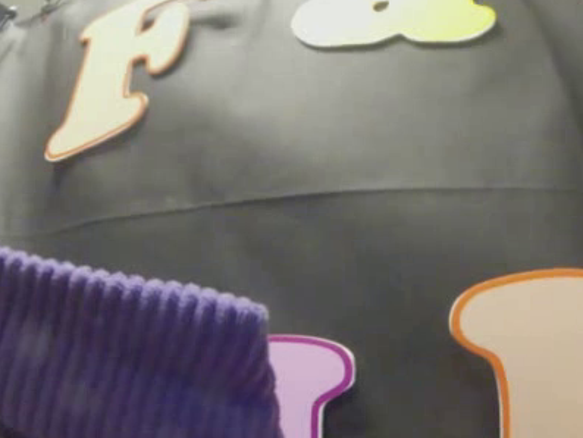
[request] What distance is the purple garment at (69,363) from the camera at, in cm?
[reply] around 8.9cm
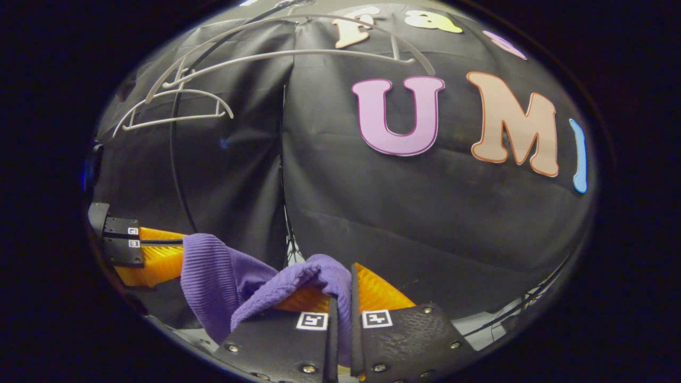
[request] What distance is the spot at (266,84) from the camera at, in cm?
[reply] around 52.1cm
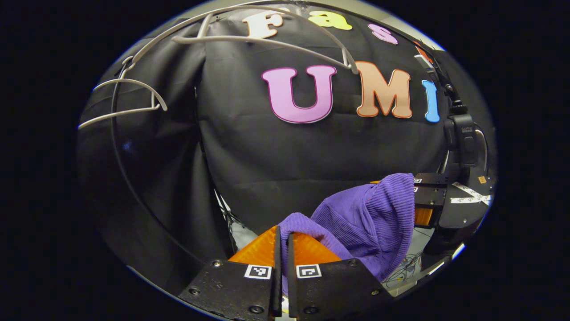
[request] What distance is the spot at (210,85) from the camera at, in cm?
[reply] around 51.1cm
